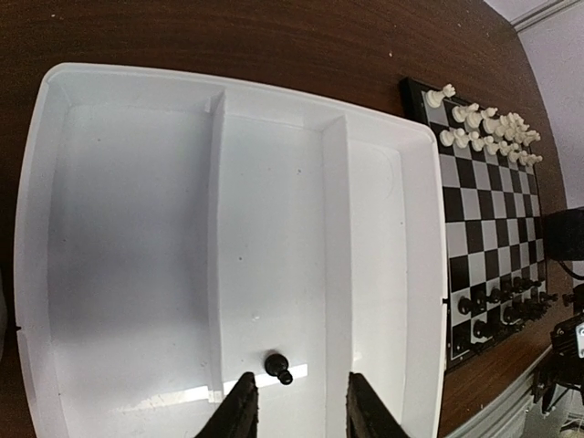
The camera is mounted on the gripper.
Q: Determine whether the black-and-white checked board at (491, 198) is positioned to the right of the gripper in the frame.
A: Yes
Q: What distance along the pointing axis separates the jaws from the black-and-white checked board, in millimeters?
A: The black-and-white checked board is 220 millimetres ahead.
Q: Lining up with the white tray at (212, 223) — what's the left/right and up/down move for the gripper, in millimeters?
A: Roughly 54 millimetres left and 16 millimetres up.
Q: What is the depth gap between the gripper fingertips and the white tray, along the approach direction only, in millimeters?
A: Something like 99 millimetres.
